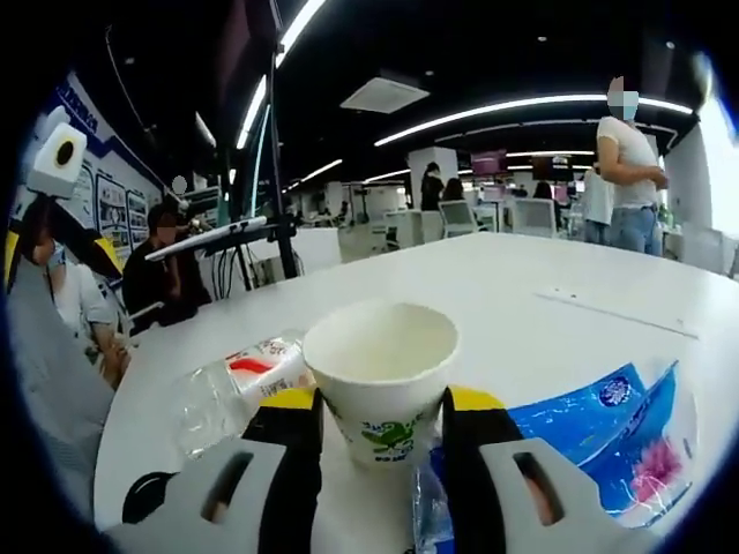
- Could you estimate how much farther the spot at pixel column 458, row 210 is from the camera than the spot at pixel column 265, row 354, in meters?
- 2.423 m
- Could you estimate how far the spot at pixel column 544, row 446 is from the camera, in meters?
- 0.049 m
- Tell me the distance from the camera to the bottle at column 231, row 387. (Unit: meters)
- 0.120 m
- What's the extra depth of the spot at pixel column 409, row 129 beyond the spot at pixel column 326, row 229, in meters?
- 2.045 m
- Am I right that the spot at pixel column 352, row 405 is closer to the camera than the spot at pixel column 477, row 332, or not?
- Yep
